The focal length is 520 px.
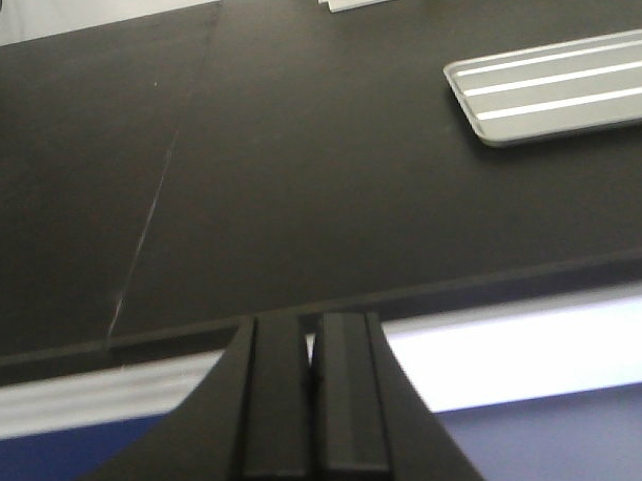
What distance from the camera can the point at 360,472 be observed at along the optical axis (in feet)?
0.237

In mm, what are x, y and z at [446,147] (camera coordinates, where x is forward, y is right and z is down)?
(391, 95, -70)

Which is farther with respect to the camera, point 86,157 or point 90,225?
point 86,157

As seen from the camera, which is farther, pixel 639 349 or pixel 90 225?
pixel 90 225

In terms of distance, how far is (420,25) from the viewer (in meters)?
0.599

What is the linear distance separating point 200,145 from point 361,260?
0.741 ft

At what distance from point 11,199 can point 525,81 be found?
459mm

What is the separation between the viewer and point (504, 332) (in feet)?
1.038

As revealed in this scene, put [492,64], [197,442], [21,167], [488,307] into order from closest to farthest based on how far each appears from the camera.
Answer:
[197,442] → [488,307] → [492,64] → [21,167]

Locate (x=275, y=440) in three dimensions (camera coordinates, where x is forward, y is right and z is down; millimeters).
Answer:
(80, -7, 30)

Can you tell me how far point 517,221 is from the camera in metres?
0.319

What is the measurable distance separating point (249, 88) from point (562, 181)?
1.103 feet

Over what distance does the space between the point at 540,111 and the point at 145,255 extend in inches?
12.28

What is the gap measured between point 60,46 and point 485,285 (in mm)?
811

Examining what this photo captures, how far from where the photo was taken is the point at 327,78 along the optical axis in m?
0.533

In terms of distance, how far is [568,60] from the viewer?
0.453m

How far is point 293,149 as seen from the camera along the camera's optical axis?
43.2 centimetres

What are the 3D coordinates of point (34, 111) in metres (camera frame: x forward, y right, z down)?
(0.617, -0.344, -0.155)

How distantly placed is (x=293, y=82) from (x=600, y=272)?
0.359 m

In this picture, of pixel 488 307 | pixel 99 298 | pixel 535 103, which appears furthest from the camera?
pixel 535 103

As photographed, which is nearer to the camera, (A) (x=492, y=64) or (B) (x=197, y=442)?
(B) (x=197, y=442)

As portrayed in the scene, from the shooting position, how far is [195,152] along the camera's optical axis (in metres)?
0.459

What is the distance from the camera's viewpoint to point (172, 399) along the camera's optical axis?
14.65 inches
